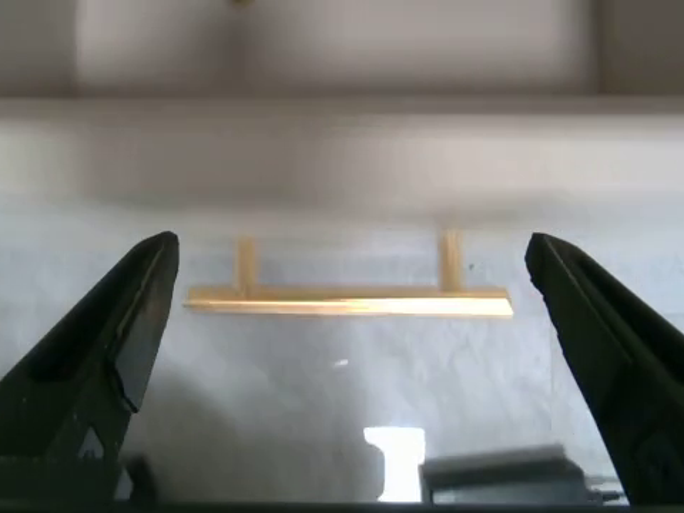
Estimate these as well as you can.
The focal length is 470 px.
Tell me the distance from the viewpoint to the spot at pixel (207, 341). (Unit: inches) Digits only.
12
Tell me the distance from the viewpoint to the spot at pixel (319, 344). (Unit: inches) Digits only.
12
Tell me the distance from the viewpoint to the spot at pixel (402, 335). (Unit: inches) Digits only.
12
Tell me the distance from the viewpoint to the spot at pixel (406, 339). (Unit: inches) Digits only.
12
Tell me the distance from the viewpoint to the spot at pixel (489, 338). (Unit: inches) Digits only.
12
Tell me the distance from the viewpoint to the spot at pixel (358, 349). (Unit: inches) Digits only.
12
